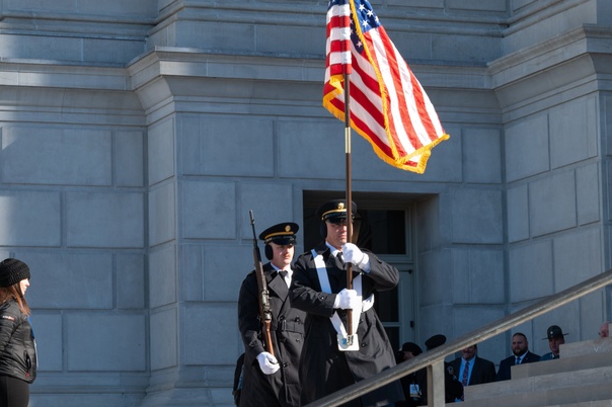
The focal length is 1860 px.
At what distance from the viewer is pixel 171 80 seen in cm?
1930

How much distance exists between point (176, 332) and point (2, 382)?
23.2ft

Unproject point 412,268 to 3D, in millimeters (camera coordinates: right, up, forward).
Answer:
(1207, -738, 21040)

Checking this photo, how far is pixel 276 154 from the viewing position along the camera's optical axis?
19.8m

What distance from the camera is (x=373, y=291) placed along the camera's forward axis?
11.4 metres

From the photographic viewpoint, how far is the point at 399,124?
12872 mm

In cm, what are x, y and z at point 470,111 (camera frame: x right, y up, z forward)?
(182, 101, 2060)

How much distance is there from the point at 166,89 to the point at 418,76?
9.29 ft

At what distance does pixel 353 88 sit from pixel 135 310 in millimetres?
7640

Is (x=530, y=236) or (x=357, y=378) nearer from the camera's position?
(x=357, y=378)

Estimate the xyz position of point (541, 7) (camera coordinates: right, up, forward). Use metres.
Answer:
(2.56, 2.13, 20.26)

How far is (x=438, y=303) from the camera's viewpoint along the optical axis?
20.6m

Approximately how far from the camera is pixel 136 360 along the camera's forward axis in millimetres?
19963

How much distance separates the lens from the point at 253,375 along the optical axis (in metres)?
12.2

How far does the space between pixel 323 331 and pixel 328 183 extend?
28.7ft

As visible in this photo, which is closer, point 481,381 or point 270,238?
point 270,238

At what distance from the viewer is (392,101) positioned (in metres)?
12.8

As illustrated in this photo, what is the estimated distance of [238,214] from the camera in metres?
19.5

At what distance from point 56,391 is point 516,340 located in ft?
16.2

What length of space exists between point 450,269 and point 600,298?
2.21 meters

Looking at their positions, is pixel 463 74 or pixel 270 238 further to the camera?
pixel 463 74
